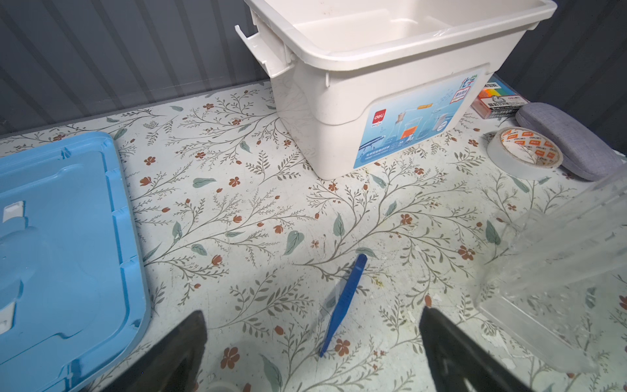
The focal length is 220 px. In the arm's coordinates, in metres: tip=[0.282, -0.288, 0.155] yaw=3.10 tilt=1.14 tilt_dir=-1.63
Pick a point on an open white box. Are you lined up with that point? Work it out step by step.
Open white box: pixel (390, 57)
Where the gripper would land if lowered straight down: (307, 356)
Gap right in the picture ≈ 0.066 m
Gap up in the picture ≈ 0.178 m
Picture right, in the arm's axes = (cos(yaw), sin(yaw)) = (cos(3.10), sin(3.10)) = (-0.999, 0.042)
Picture up, in the arm's axes = (-sin(yaw), cos(yaw)) = (-0.042, -0.999)
Move = gap right × picture right + gap up × picture up = 0.066 × (-0.999, 0.042) + 0.178 × (-0.042, -0.999) = (-0.073, -0.175) m
Goal = tip + move = (0.282, -0.288) + (-0.073, -0.175) = (0.209, -0.463) m
Distance to move = √((-0.073)² + (-0.175)²) = 0.190 m
Lined up (within 0.02 m)? 0.190 ≥ 0.02, so no
